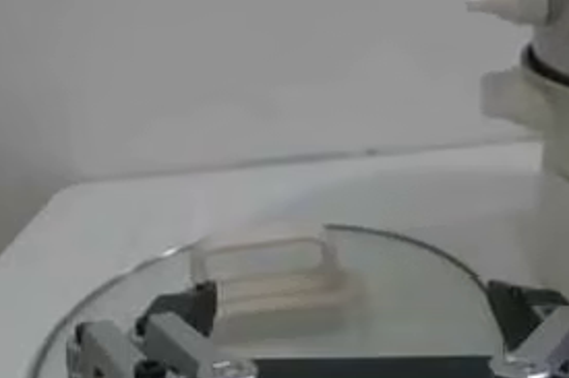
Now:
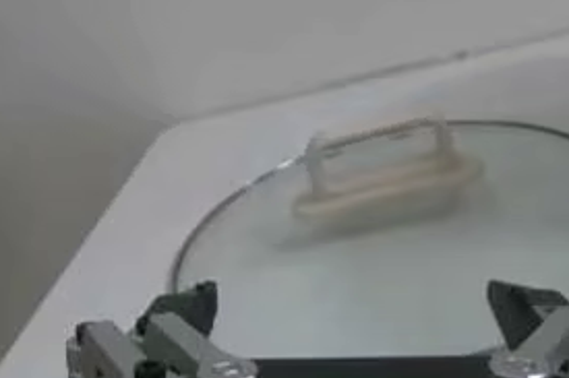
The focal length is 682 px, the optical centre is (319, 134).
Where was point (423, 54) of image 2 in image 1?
[331, 146]
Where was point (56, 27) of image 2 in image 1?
out of view
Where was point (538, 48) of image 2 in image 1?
[442, 157]
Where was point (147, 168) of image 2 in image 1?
[32, 229]
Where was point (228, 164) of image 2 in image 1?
[117, 238]
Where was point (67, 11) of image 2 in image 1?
out of view
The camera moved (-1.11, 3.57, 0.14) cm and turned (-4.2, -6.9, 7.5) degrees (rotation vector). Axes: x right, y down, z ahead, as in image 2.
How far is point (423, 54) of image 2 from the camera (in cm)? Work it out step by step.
Same point in image 1: (331, 146)
Lens distortion: small
Corrected for the turn = (331, 146) rotated by (4.2, 6.9, -7.5) degrees = (412, 89)
Shift in y = 89 − 54 = 35 px
Pixels from centre = 89 − 134 = -45 px
Depth = (focal length × move down − pixels from centre × move ahead) / shift = (682 × 3.57 − (-45) × 0.14) / 35 = (2434.74 − (-6.3)) / 35 = 2441.04 / 35 = 69.7 cm
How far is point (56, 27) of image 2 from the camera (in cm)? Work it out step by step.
Same point in image 1: out of view, so can't triangulate
Estimated depth ≈ 71.6 cm
